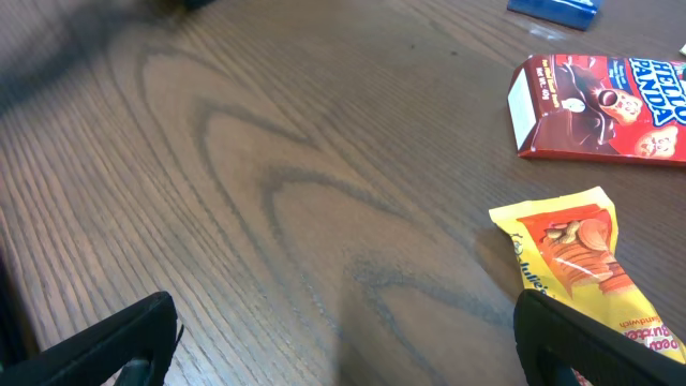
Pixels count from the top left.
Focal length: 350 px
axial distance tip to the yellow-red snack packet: 89 millimetres
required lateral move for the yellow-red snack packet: right
